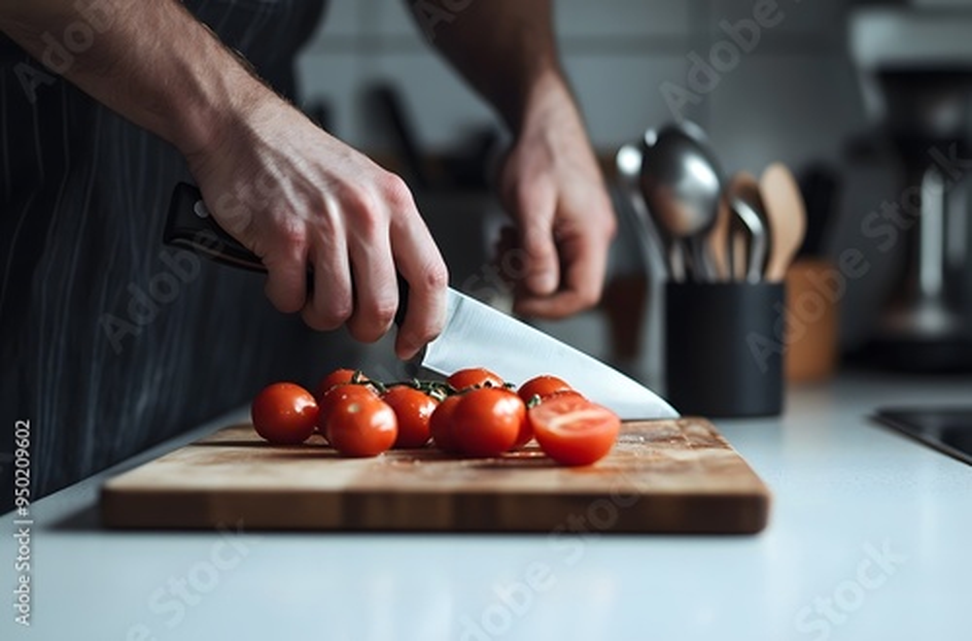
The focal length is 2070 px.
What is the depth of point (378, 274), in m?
1.248
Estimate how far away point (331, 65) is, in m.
2.196
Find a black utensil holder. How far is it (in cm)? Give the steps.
Location: (726, 348)
Endpoints: (720, 282), (729, 416)
Span in pixels = sqrt((729 - 720)**2 + (416 - 282)**2) = 134 px
Real span ~ 10.2 cm
Depth = focal length * real span / span in pixels = 2070 * 10.2 / 134 = 157.6 cm
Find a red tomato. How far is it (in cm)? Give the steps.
Location: (574, 430)
Endpoints: (529, 418), (617, 438)
Span in pixels = sqrt((617 - 529)**2 + (438 - 418)**2) = 90 px
Real span ~ 5.2 cm
Depth = focal length * real span / span in pixels = 2070 * 5.2 / 90 = 119.6 cm
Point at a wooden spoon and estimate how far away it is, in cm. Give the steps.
Location: (782, 218)
Endpoints: (780, 164), (784, 276)
Span in pixels = sqrt((784 - 780)**2 + (276 - 164)**2) = 112 px
Real span ~ 9.3 cm
Depth = focal length * real span / span in pixels = 2070 * 9.3 / 112 = 171.9 cm
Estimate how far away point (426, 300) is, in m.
1.282
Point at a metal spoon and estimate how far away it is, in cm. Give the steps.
Location: (681, 193)
Endpoints: (671, 125), (696, 278)
Span in pixels = sqrt((696 - 671)**2 + (278 - 125)**2) = 155 px
Real span ~ 12.0 cm
Depth = focal length * real span / span in pixels = 2070 * 12.0 / 155 = 160.3 cm
